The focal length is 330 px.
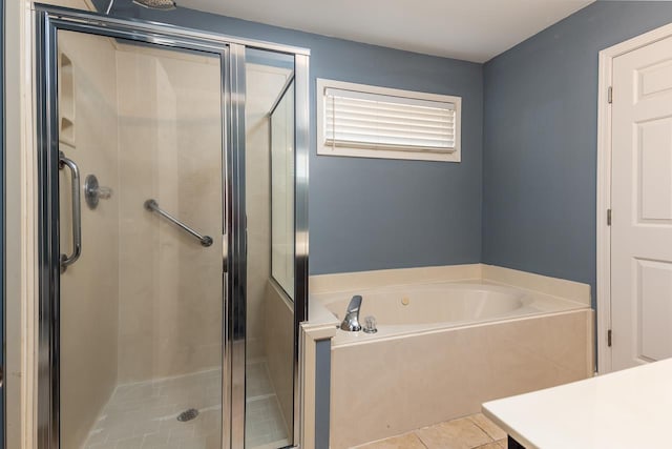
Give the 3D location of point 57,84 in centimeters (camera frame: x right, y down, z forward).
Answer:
(-104, -52, 123)

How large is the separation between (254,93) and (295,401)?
141cm

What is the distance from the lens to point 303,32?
2309mm

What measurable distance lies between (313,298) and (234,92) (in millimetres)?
1317

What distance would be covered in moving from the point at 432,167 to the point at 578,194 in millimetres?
1004

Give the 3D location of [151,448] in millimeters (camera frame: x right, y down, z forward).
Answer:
(-867, 1052, 1542)

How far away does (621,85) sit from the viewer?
6.08 feet

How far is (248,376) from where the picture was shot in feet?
4.93

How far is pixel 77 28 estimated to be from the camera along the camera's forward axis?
1.21 metres

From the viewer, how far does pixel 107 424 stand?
5.38ft

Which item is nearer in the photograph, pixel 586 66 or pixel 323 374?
pixel 323 374

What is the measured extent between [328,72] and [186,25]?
951mm

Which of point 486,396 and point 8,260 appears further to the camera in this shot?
point 486,396

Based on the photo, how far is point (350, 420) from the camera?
1542 mm

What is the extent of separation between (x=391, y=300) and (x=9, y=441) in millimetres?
2023

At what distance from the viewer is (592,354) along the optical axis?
2.01 m

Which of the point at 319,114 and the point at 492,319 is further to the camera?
the point at 319,114

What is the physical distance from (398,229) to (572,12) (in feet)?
5.86

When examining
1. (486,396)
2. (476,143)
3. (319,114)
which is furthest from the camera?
(476,143)

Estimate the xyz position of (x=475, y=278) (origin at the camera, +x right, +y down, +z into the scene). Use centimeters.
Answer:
(121, 47, 285)

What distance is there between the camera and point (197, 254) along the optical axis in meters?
1.83

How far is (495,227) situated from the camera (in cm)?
274

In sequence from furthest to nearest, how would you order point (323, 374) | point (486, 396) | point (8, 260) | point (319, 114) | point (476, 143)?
point (476, 143) > point (319, 114) > point (486, 396) > point (323, 374) > point (8, 260)
